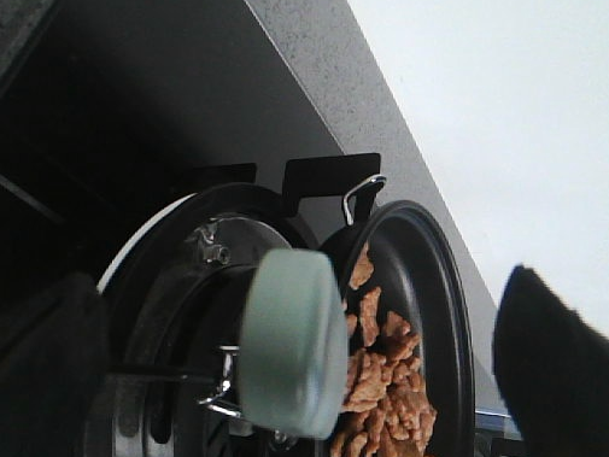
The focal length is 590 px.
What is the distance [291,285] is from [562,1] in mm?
330

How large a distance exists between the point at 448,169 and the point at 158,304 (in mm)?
381

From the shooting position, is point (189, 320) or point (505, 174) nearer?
point (189, 320)

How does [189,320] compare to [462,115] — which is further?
[462,115]

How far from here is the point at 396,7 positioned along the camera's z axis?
0.39 metres

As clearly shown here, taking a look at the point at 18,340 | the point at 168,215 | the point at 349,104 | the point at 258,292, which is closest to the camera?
the point at 18,340

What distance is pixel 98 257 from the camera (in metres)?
0.21

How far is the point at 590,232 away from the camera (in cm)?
56.4

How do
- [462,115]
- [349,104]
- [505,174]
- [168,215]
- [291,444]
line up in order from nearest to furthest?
1. [291,444]
2. [168,215]
3. [349,104]
4. [462,115]
5. [505,174]

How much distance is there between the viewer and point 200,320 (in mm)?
216

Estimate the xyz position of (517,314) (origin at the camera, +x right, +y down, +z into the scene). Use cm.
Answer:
(3.5, 1.4, 9.8)

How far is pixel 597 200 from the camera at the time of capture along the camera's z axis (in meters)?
0.52

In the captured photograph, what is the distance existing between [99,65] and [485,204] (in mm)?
436

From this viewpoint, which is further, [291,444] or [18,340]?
[291,444]

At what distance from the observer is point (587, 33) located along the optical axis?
1.200ft

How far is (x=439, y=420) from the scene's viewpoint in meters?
0.29

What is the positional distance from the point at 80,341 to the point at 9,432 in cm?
1.8

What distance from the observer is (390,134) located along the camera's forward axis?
1.521ft

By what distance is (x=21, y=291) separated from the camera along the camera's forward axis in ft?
0.61

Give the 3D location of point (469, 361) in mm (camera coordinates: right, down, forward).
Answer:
(82, 66, 297)

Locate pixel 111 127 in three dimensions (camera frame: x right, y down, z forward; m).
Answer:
(-0.071, -0.037, 0.218)

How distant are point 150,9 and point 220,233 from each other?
0.310 feet

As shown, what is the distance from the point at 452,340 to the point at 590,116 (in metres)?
0.23
